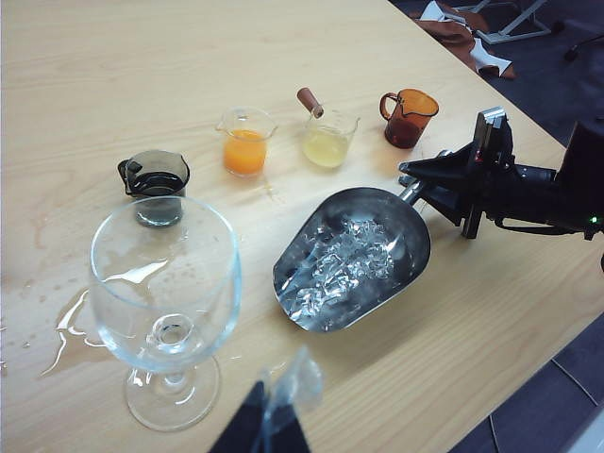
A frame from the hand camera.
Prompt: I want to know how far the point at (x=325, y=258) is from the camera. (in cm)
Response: About 42.1 cm.

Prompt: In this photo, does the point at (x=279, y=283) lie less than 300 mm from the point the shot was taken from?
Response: no

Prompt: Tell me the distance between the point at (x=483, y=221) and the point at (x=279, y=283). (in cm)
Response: About 30.6 cm apart.

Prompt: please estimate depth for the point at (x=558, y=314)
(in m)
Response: I'd say 0.492 m.

